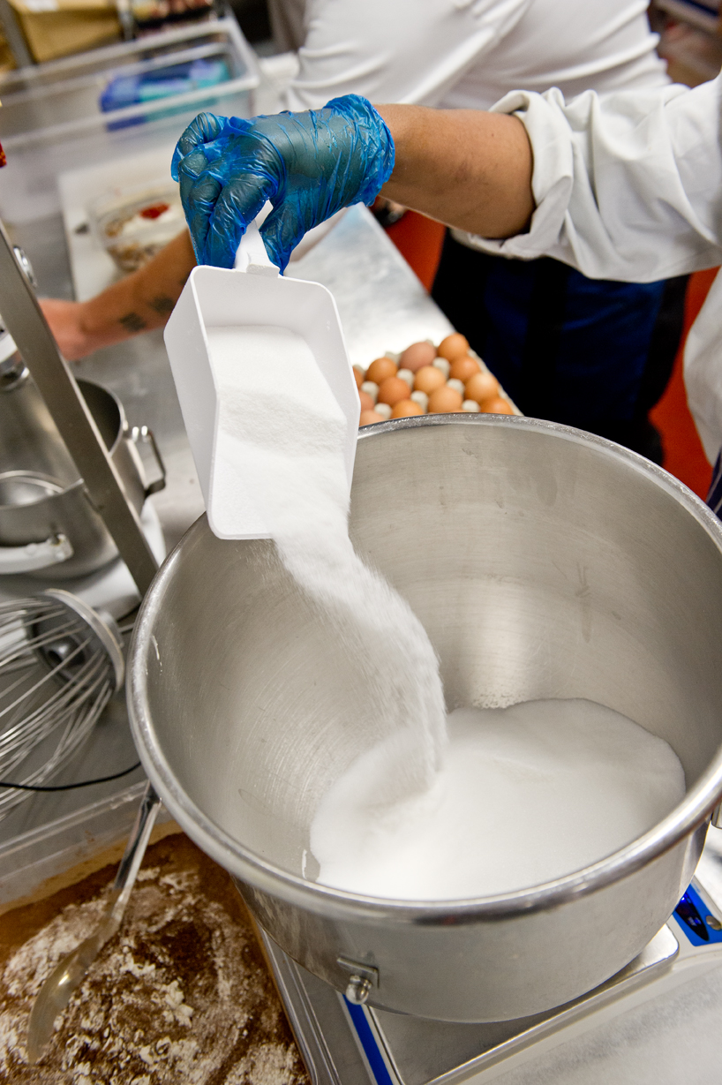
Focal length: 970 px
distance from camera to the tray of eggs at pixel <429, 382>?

roughly 127 cm

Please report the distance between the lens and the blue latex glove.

roughly 82 cm

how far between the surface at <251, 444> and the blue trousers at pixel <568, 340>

roughly 87 cm

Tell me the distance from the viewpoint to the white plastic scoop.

roughly 77 cm

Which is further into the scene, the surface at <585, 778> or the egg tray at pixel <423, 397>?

the egg tray at pixel <423, 397>

